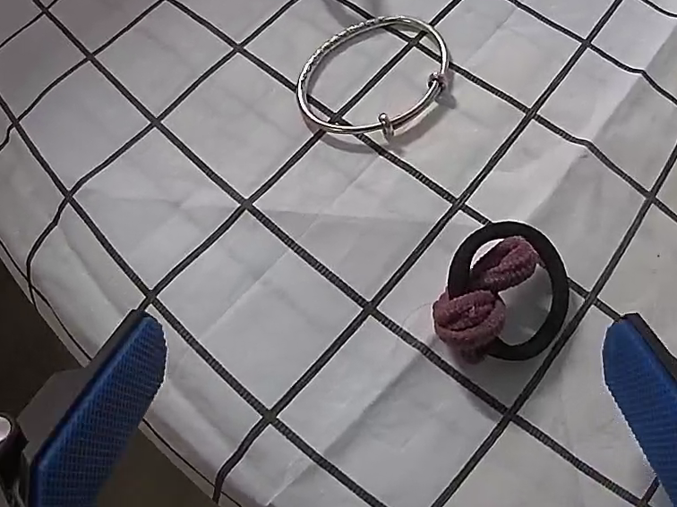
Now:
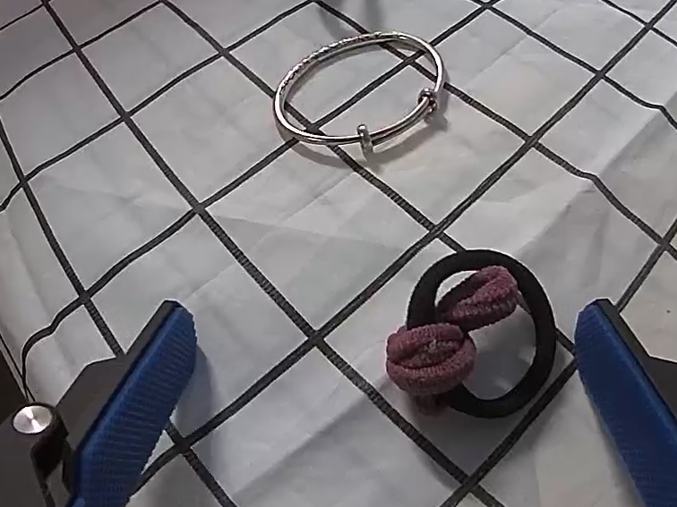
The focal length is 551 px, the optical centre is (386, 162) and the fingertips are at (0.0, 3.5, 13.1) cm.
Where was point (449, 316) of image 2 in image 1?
[481, 283]
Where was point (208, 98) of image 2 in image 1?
[233, 96]
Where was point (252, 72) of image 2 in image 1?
[269, 67]
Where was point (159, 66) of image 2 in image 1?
[178, 67]
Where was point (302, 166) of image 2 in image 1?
[333, 155]
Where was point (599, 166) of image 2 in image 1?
[592, 131]
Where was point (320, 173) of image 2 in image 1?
[350, 160]
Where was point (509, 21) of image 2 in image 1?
out of view
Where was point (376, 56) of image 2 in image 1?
[383, 40]
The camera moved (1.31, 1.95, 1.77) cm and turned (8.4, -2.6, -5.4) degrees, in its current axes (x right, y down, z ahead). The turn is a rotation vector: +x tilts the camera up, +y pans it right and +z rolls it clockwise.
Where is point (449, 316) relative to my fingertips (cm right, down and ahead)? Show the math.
Same point in image 1: (481, 283)
Lens distortion: small
With the camera's turn undone = (481, 283) rotated by (-8.4, 2.6, 5.4) degrees = (496, 383)
Disparity in y = 383 - 316 = 67 px
Pixels from centre = 383 - 162 = 221 px
Depth = (focal length * move down - pixels from centre * move ahead) / disparity = (551 * 1.95 - 221 * 1.77) / 67 = (1074.45 - 391.17) / 67 = 683.28 / 67 = 10.2 cm
Right of the camera = (x - centre x) * depth / focal length = (449 - 386) * 10.2 / 551 = 1.2 cm
Down from the camera = (y - centre y) * depth / focal length = (316 - 162) * 10.2 / 551 = 2.9 cm
From the fingertips = (right, down, depth) - fingertips = (1.2, 2.9, 10.2) - (0.0, 3.5, 13.1) = (1.2, -0.6, -2.9) cm
Between the fingers? maybe
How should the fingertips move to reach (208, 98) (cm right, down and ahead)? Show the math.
Same point in image 1: (233, 96)
Lens distortion: small
With the camera's turn undone = (233, 96) rotated by (-8.4, 2.6, 5.4) degrees = (264, 165)
Disparity in y = 165 - 98 = 67 px
Pixels from centre = 165 - 162 = 3 px
Depth = (focal length * move down - pixels from centre * move ahead) / disparity = (551 * 1.95 - 3 * 1.77) / 67 = (1074.45 - 5.31) / 67 = 1069.14 / 67 = 16.0 cm
Right of the camera: about -5.4 cm
Down from the camera: about -1.9 cm
From the fingertips = (right, down, depth) - fingertips = (-5.4, -1.9, 16.0) - (0.0, 3.5, 13.1) = (-5.4, -5.4, 2.9) cm
Between the fingers? no
